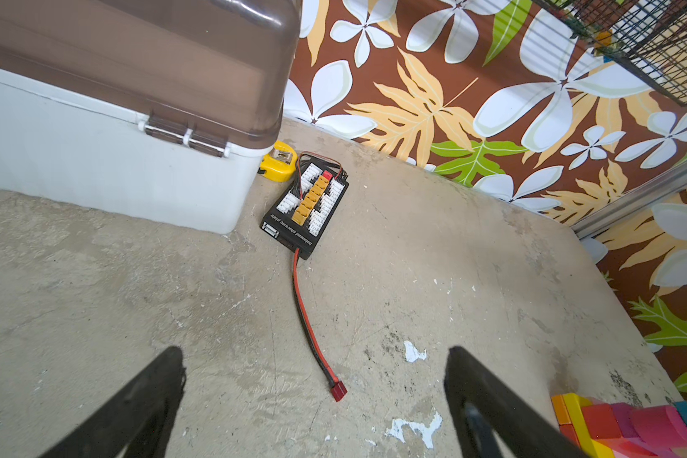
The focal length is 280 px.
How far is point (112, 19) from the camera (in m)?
0.146
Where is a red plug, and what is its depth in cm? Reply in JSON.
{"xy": [337, 391], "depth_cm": 25.4}
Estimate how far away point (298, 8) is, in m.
0.159
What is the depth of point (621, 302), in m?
0.619
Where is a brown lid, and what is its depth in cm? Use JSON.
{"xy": [171, 38], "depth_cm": 15.3}
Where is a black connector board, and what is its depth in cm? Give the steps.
Pixel: (296, 235)
Edges: (284, 191), (330, 219)
Span in pixels = sqrt((330 - 284)^2 + (219 - 191)^2) = 54 px
Actual span: about 6.6 cm
Depth = focal length * actual span / span in pixels = 280 * 6.6 / 54 = 34.2 cm
